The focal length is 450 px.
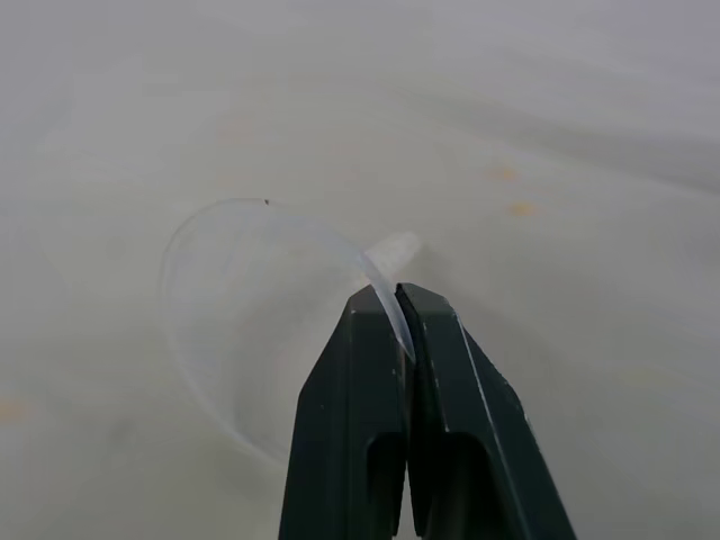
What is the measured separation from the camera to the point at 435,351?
0.067 metres

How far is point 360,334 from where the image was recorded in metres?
0.070

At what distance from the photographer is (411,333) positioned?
7.4 cm

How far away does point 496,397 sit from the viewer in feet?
0.205

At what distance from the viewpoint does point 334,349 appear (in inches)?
2.74

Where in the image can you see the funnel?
(259,303)

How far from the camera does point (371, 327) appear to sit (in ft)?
0.233
